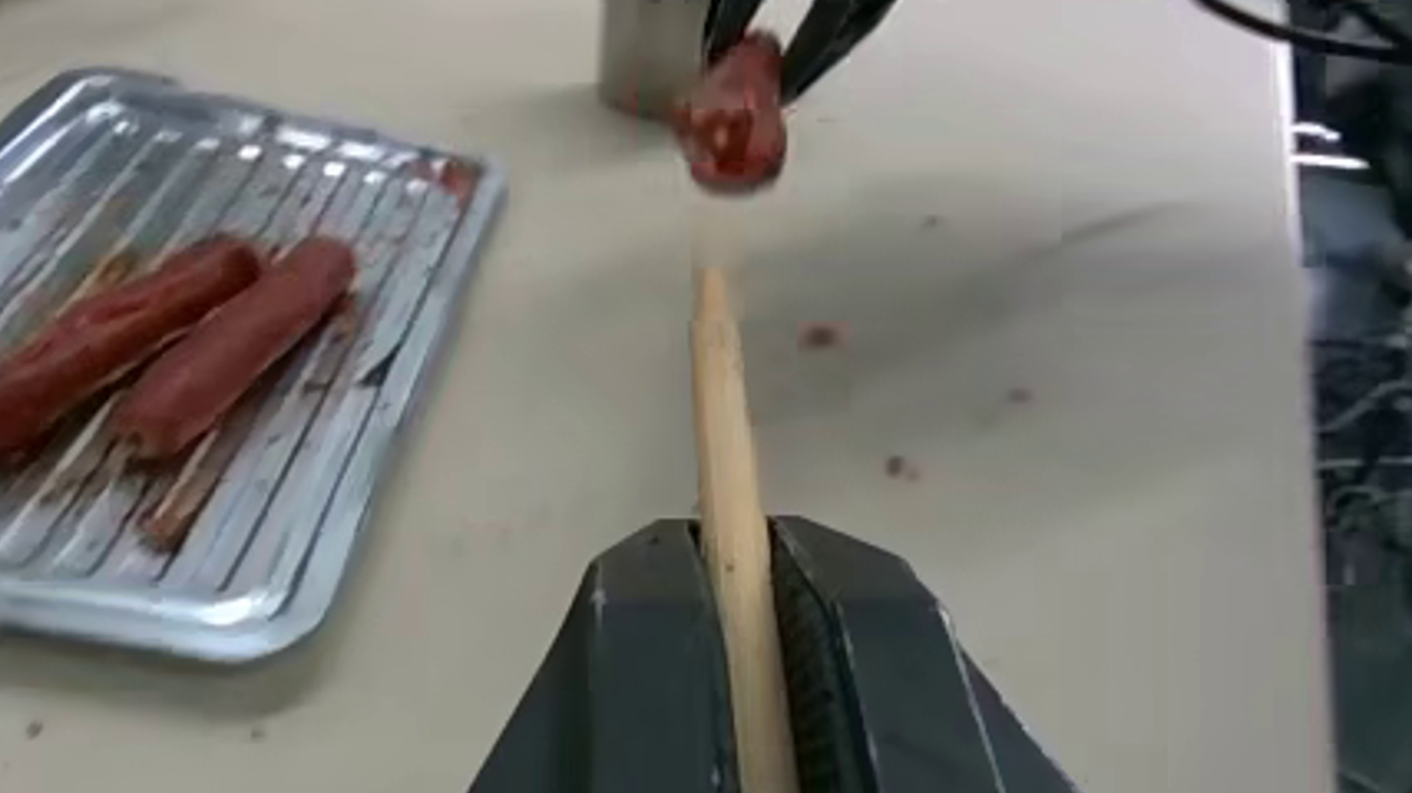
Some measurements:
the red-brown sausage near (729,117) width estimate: 3cm
